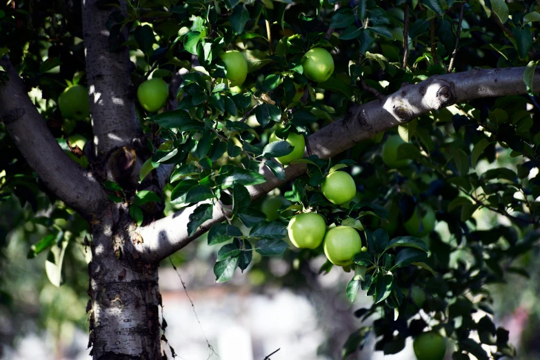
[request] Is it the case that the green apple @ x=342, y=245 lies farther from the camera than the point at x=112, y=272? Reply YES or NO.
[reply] NO
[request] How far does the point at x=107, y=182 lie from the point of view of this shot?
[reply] About 1.71 metres
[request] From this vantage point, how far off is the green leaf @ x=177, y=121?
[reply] About 1.43 metres
